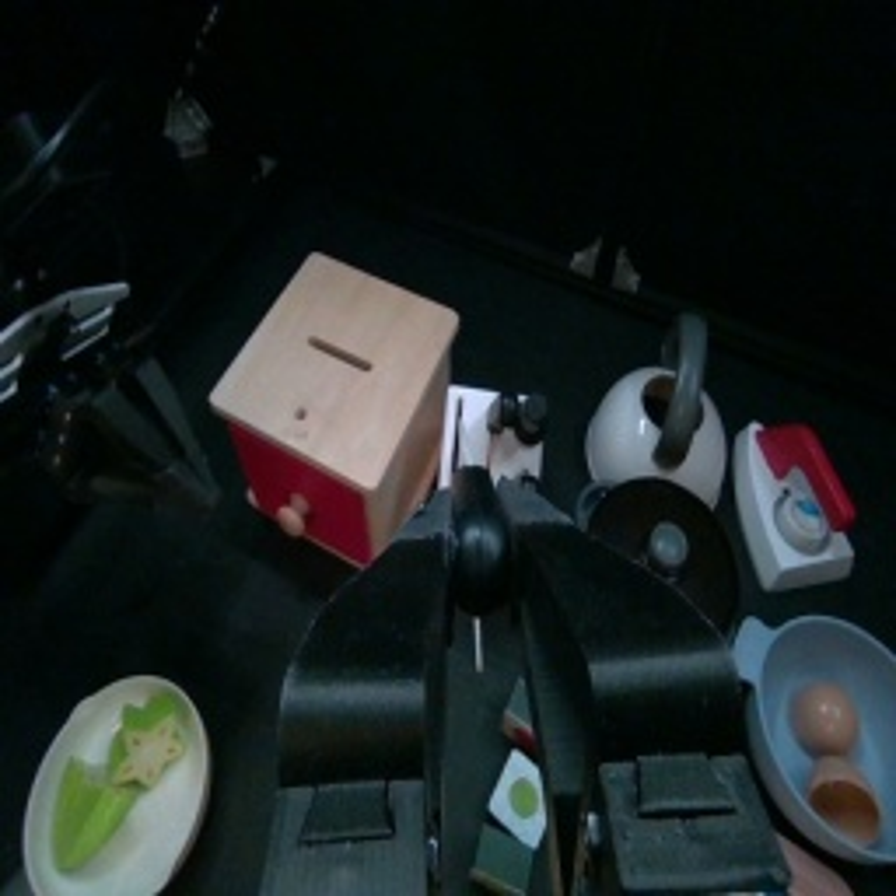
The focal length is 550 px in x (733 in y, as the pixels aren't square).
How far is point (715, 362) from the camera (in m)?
0.61
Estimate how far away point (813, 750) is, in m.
0.39
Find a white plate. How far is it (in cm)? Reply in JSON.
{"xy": [159, 827], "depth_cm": 37.2}
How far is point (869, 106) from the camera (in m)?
0.46
